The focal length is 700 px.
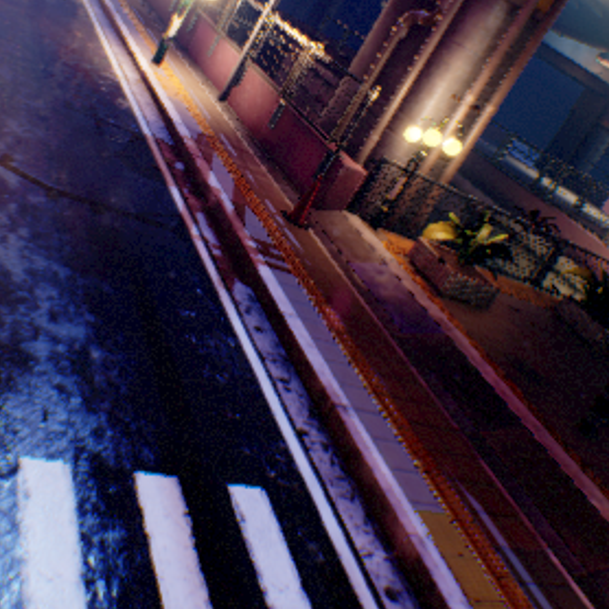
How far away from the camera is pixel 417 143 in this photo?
41.4ft

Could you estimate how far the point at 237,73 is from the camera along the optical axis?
1462 cm

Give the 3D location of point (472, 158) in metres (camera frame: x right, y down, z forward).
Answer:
(5.68, -5.09, 23.79)

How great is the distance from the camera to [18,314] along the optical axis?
18.6ft

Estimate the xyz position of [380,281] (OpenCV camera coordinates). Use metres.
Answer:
(1.04, -0.41, 10.11)

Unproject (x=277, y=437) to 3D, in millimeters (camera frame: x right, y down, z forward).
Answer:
(-256, 1048, 6362)

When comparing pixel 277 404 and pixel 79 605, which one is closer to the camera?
pixel 79 605

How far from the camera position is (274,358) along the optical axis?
7.41 metres

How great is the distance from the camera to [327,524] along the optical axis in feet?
19.1

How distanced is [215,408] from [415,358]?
131 inches

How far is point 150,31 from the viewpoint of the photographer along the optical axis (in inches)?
700

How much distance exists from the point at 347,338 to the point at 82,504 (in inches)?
164

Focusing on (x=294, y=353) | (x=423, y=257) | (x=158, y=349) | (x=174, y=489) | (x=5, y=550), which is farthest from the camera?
(x=423, y=257)

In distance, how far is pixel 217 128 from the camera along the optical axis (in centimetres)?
1301

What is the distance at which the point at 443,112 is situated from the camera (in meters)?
12.4

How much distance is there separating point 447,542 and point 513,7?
9233mm

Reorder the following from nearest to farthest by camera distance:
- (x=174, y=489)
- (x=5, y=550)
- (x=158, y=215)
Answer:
(x=5, y=550)
(x=174, y=489)
(x=158, y=215)

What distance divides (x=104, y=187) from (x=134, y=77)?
20.1 feet

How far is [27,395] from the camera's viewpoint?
505cm

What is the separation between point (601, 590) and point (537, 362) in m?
4.40

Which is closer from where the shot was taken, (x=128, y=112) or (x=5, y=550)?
(x=5, y=550)

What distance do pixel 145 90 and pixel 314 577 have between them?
34.4ft

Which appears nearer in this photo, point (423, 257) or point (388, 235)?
point (423, 257)
